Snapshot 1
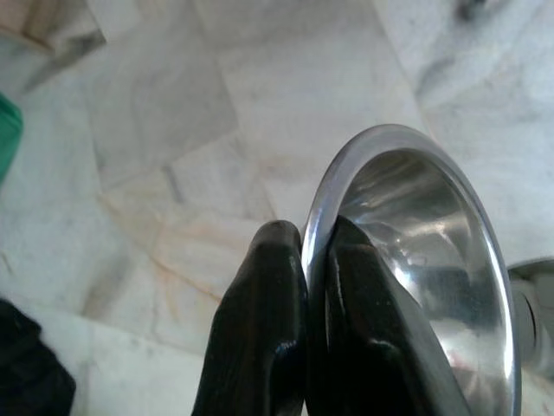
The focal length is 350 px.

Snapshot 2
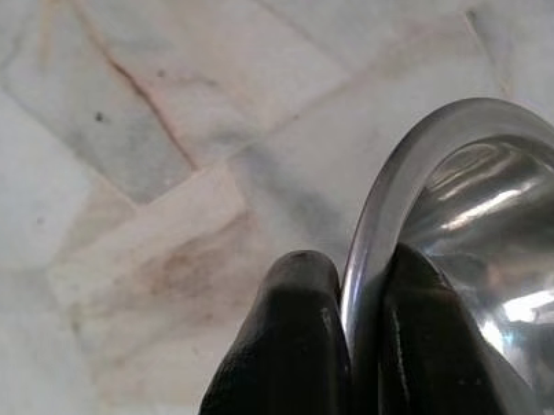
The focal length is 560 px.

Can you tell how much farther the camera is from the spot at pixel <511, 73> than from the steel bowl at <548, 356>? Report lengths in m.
about 0.501 m
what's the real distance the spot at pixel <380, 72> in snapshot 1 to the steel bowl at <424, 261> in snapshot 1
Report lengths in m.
about 0.611 m
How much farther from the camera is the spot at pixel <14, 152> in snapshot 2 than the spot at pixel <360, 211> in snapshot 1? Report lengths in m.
0.750 m
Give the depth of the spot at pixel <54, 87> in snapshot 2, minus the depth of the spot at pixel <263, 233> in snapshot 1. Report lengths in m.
0.785 m
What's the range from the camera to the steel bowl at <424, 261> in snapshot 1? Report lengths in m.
about 0.153 m
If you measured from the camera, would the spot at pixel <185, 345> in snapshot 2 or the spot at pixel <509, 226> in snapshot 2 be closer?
the spot at pixel <509, 226> in snapshot 2
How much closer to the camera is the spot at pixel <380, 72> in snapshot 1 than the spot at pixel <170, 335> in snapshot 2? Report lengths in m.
0.134 m
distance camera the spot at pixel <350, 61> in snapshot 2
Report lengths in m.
about 0.713 m
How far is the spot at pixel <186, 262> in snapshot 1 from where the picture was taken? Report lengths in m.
about 0.823 m
